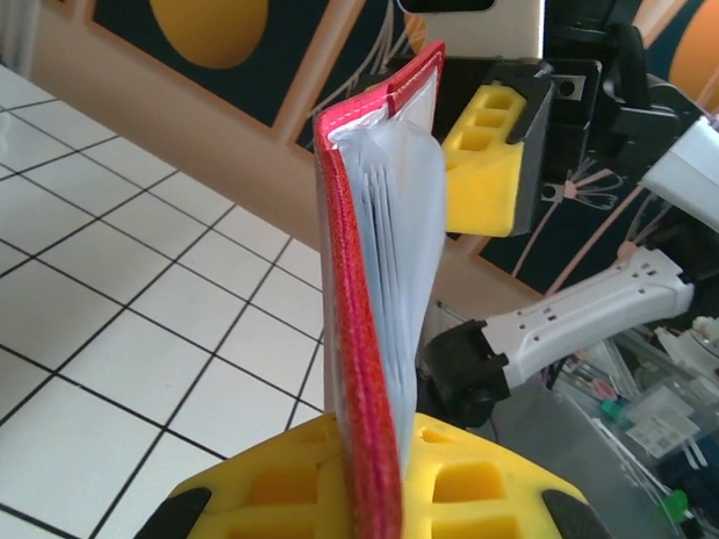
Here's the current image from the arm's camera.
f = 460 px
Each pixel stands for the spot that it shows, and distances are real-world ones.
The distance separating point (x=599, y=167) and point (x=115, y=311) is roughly 66 centimetres.
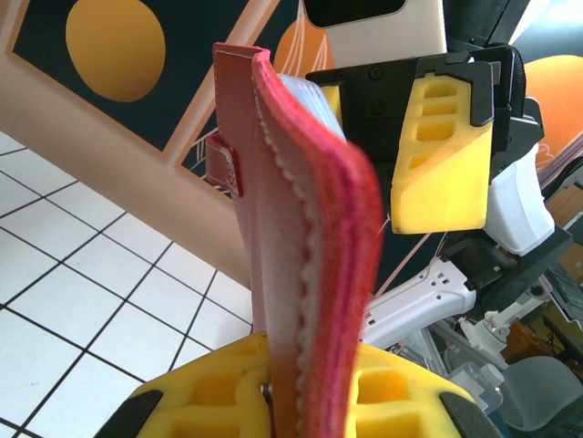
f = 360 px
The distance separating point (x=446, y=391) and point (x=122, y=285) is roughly 54 centimetres.
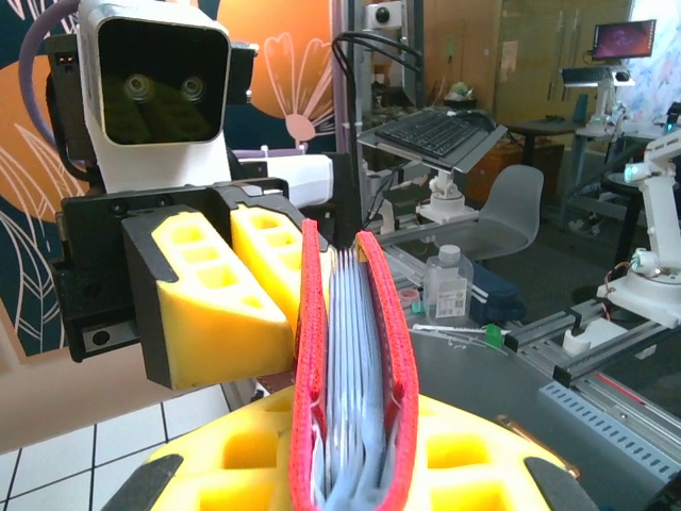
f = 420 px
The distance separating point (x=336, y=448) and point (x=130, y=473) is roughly 65 centimetres.
